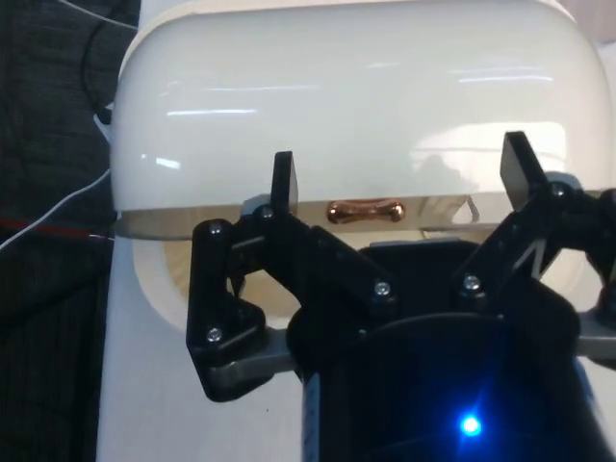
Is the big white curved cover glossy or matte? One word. Glossy
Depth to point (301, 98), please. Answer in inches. 13.0
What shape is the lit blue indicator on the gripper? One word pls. Round
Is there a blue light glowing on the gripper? Yes, a blue light is glowing on the gripper body.
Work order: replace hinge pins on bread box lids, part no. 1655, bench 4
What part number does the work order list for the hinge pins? The work order lists part no. 1655.
